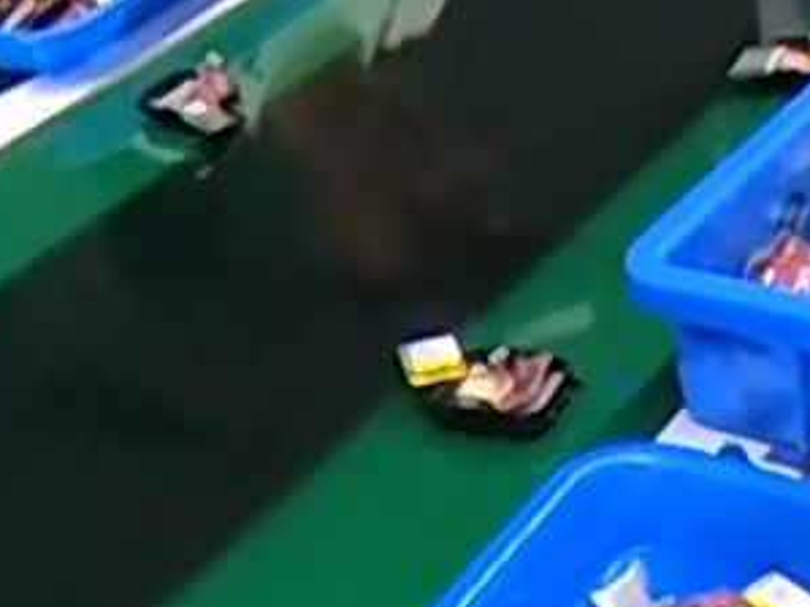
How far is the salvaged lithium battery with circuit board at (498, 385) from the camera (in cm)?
59.6
